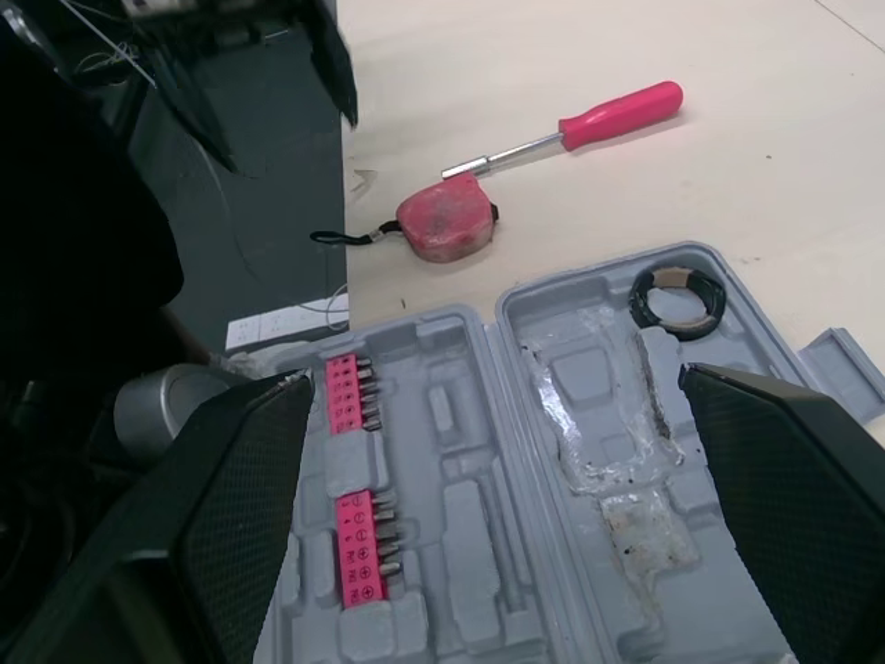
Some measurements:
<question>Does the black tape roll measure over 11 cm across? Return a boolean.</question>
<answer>false</answer>
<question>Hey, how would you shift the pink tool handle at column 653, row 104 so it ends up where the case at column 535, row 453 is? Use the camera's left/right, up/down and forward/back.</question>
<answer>left by 10.2 cm, down by 20.8 cm and back by 13.0 cm</answer>
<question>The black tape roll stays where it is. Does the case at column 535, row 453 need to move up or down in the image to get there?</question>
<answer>up</answer>
